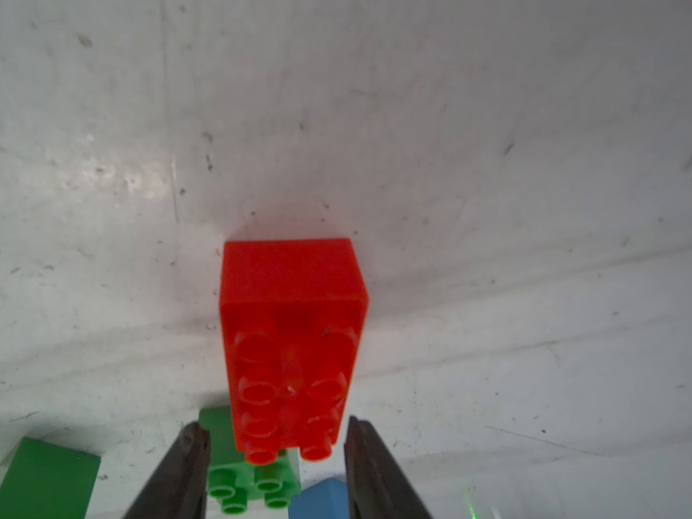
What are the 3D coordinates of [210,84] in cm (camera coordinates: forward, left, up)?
(6.1, 2.5, 3.0)

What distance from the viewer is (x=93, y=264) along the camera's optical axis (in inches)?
3.13

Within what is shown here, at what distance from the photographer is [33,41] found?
0.049m

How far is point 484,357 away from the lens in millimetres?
137

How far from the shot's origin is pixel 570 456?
0.211 metres

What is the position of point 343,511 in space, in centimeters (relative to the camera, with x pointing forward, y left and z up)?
(17.8, 0.3, -10.9)

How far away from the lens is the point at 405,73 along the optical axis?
6.9 centimetres

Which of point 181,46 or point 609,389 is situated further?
point 609,389

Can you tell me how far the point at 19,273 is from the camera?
7.6 cm

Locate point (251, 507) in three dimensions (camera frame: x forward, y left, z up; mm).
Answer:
(195, 52, -124)

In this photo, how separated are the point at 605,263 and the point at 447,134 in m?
0.067

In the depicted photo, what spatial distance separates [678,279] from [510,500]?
0.175 m

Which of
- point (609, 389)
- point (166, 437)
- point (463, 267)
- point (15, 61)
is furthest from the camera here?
point (609, 389)

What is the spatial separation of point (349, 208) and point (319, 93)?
0.027 metres

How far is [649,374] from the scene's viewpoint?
0.165 metres

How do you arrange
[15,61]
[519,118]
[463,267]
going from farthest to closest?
[463,267]
[519,118]
[15,61]

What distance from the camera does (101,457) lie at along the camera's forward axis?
13.7cm

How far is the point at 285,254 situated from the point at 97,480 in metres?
0.149

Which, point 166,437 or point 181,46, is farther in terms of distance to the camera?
point 166,437

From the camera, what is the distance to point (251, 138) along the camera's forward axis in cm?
6.9

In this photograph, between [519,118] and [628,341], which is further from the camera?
[628,341]

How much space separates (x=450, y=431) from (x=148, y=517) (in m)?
0.137

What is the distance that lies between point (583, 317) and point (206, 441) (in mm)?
121
